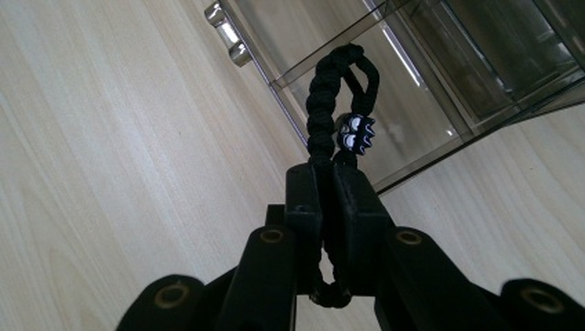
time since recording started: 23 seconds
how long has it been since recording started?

it's been 23 seconds since recording started.

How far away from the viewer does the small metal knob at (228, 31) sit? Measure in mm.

About 153 mm

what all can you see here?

a black gripper, a black braided cord with a black-and-white bead, and a clear plastic container with a shiny metal knob, all over a pale wood-look surface.

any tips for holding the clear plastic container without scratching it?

lift it gently by its sides and avoid dragging anything hard across the clear plastic.

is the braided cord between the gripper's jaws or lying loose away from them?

between

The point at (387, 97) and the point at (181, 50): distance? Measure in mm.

About 130 mm

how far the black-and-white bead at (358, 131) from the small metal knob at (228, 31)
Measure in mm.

About 101 mm

